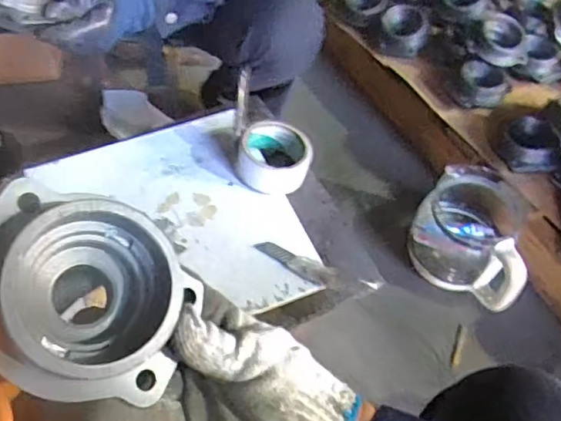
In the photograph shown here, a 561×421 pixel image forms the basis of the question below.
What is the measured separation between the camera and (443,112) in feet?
3.62

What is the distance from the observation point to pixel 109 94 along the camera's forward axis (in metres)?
0.99

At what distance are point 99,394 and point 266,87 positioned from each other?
1.851ft

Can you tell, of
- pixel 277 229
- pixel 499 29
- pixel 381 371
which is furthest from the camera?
pixel 499 29

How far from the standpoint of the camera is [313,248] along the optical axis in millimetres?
649

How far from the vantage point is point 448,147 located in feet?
3.52

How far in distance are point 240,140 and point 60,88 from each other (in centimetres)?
81.6

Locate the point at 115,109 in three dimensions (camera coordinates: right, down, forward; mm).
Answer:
(-321, -196, 1008)

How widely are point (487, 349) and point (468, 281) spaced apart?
0.407 feet

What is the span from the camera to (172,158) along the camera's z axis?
711mm

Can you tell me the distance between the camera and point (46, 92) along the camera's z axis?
4.204ft

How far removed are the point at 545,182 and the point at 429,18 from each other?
46.1 centimetres

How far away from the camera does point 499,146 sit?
104.8cm

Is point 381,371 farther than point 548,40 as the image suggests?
No

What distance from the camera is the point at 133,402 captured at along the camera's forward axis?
10.52 inches

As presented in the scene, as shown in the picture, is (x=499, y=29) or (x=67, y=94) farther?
(x=67, y=94)

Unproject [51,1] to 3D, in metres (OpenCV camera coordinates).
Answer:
(-0.256, -0.234, 0.573)

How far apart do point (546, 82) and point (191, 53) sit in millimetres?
762

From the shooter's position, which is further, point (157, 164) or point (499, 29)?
point (499, 29)

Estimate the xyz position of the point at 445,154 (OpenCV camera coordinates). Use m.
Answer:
(0.331, -0.112, 1.078)

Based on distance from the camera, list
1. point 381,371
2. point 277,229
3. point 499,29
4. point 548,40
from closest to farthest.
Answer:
point 277,229 < point 381,371 < point 499,29 < point 548,40

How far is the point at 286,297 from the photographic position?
0.61 meters

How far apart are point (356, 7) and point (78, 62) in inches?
26.86
